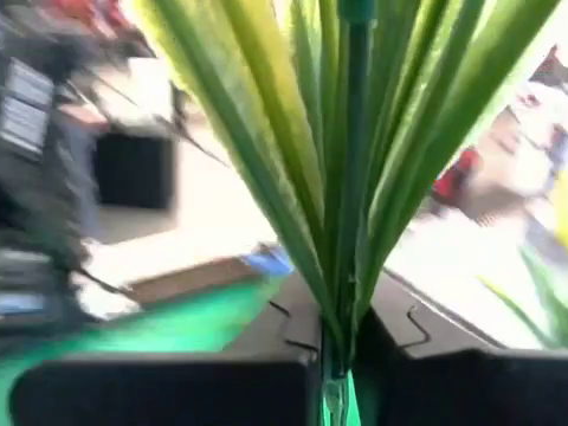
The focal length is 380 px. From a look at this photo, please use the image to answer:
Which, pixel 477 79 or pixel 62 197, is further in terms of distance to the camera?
pixel 62 197

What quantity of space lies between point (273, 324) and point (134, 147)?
2824 millimetres

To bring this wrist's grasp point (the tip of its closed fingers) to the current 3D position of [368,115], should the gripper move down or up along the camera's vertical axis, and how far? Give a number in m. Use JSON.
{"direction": "up", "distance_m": 0.035}

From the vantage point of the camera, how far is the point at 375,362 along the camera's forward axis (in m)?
0.072

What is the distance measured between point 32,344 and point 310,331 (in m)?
0.539

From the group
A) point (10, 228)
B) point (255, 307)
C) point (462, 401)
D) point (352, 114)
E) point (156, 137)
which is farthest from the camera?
point (156, 137)

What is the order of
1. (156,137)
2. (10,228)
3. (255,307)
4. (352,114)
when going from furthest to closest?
(156,137)
(255,307)
(10,228)
(352,114)

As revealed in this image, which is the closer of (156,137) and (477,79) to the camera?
(477,79)

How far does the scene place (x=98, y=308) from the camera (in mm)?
542

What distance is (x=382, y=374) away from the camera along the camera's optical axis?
68mm

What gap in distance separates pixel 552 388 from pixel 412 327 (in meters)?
0.031

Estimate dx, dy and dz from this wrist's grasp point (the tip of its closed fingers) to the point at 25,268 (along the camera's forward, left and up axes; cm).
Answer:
(30.6, 29.1, -4.1)

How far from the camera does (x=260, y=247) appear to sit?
0.696 metres

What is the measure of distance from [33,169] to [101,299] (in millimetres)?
236

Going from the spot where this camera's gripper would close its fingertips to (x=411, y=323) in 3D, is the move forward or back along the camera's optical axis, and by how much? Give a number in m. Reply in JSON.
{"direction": "back", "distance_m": 0.042}

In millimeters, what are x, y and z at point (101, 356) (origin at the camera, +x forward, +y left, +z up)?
(36, 17, -13)

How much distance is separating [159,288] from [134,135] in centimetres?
227.8

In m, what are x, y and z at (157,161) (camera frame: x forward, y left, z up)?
(2.677, 0.873, 0.357)

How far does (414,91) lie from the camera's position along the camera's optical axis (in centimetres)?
6.6

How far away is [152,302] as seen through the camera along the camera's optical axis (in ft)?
1.884

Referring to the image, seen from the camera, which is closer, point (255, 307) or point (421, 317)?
point (421, 317)

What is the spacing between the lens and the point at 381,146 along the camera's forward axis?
69 millimetres

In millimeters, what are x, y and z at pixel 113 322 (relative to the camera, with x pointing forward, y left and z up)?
(542, 240, -154)

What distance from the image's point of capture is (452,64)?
63 mm

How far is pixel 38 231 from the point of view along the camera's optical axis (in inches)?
15.92

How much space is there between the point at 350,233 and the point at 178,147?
2.802m

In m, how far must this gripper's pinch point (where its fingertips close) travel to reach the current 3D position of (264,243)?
0.615
